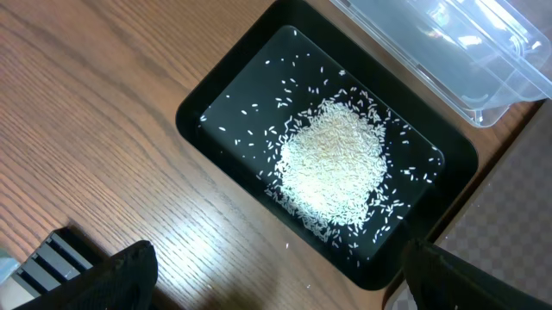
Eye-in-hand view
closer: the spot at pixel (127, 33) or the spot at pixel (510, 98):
the spot at pixel (510, 98)
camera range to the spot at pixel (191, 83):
0.314 m
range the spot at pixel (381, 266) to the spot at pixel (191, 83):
0.289 m
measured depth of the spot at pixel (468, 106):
0.324 m
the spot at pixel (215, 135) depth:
0.310 m
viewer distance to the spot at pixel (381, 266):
0.298 m
